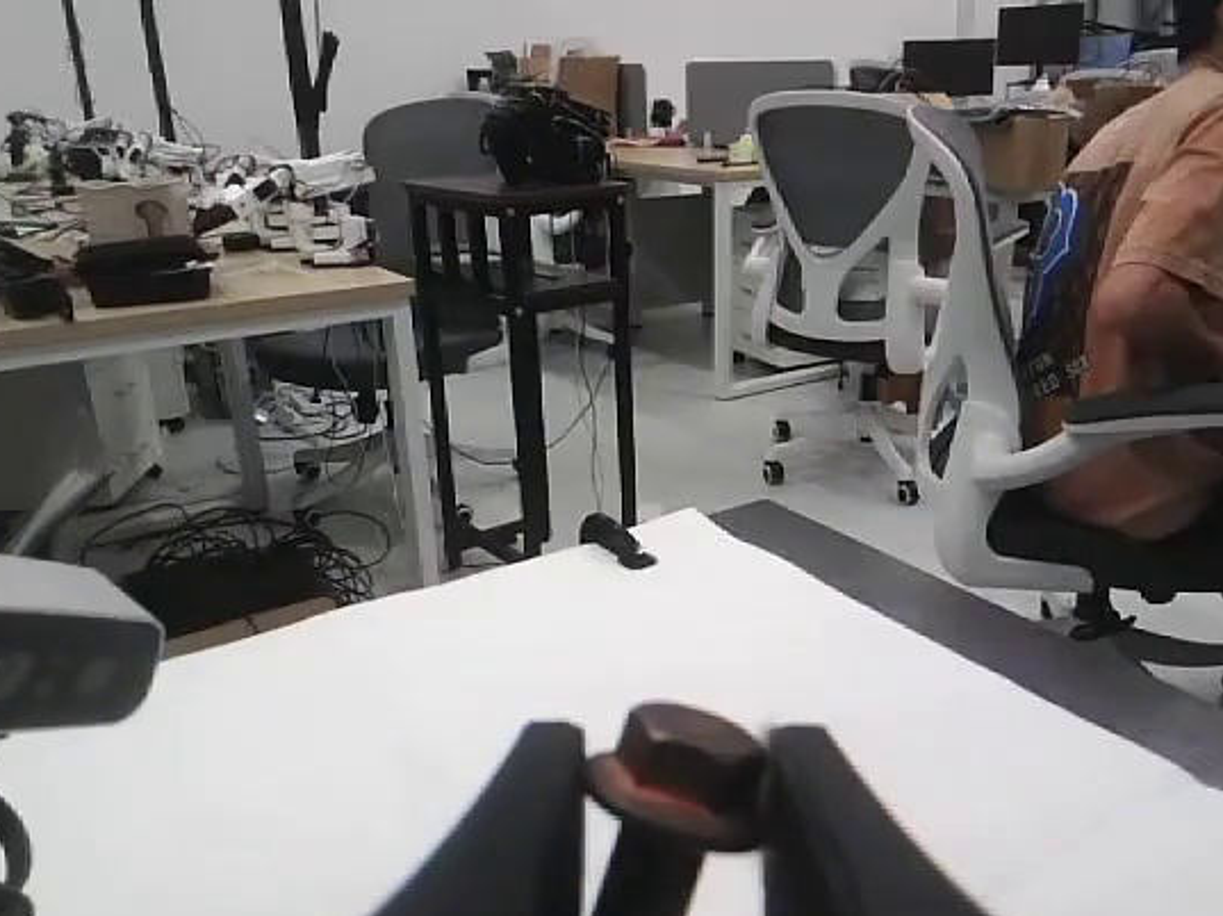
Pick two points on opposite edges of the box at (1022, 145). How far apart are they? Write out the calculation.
Real size ≈ 18.7 cm
Endpoints: (1022, 115), (1022, 194)
Size in the image = 194 - 115 = 79 px
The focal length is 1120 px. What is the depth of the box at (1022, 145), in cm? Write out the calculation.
Distance from the camera = focal length × real size / size in the image = 1120 × 18.7 / 79 = 265.1 cm
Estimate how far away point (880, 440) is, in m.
2.839
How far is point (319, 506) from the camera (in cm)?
266.5
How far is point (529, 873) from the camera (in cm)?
8.6
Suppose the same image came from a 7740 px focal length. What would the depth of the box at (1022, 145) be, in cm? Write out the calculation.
Distance from the camera = focal length × real size / size in the image = 7740 × 18.7 / 79 = 1832.1 cm
